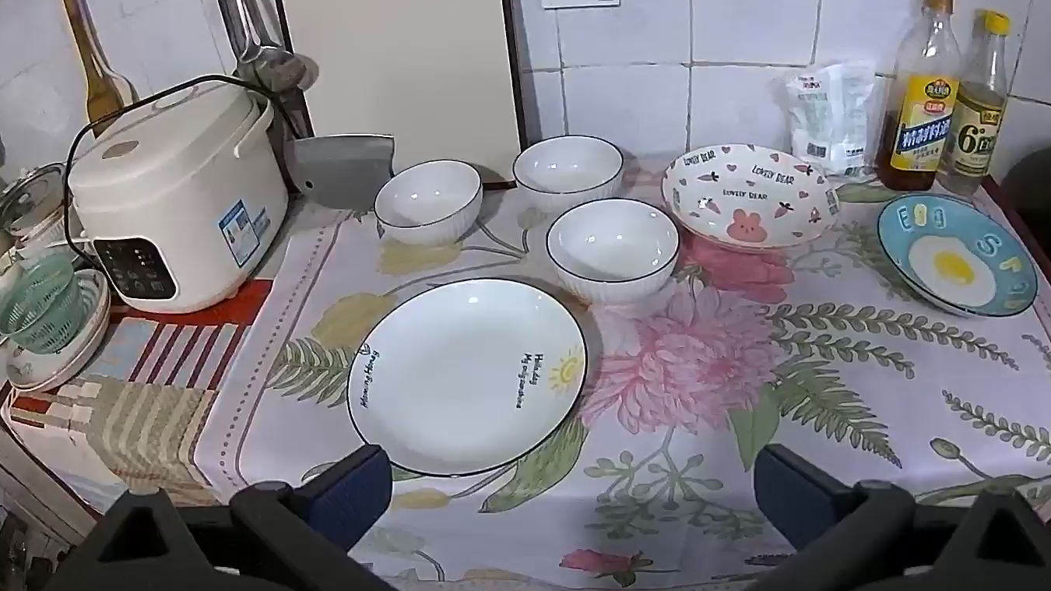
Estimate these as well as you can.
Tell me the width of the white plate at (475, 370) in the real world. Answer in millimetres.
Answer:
approx. 205 millimetres
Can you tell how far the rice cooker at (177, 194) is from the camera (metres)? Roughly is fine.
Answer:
approx. 0.48 metres
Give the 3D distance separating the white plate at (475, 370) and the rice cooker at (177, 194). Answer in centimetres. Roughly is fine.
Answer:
approx. 35 centimetres
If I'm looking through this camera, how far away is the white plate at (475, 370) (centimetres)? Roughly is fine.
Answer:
approx. 50 centimetres
